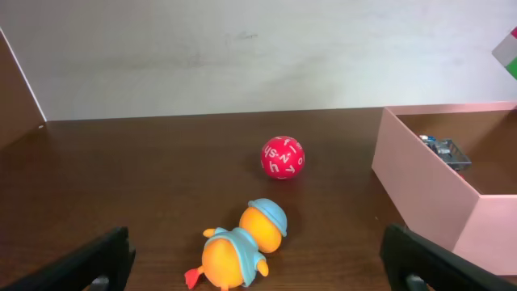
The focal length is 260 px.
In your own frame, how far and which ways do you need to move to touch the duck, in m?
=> Left: 0.024 m; down: 0.124 m; forward: 0.098 m
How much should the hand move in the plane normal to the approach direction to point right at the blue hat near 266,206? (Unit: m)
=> Right: 0.009 m; down: 0.114 m
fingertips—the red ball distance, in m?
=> 0.278 m
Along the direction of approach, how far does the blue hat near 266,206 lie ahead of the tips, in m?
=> 0.159 m
